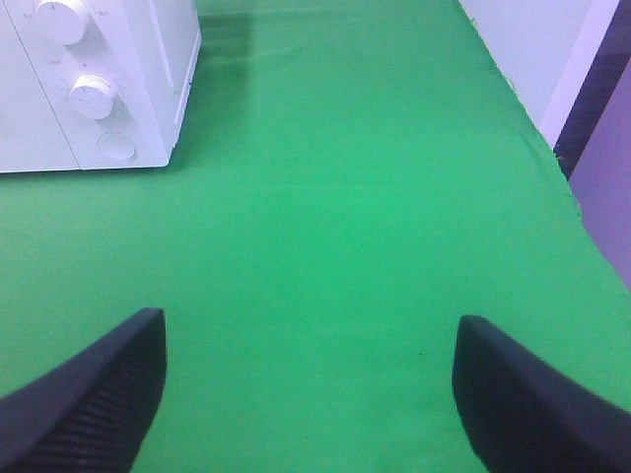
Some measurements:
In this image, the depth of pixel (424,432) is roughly 34.2 centimeters.
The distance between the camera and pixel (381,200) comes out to 50.1 centimeters.
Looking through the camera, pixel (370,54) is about 70.4 centimeters away.
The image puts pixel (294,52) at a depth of 71.3 centimeters.
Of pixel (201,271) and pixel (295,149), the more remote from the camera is pixel (295,149).
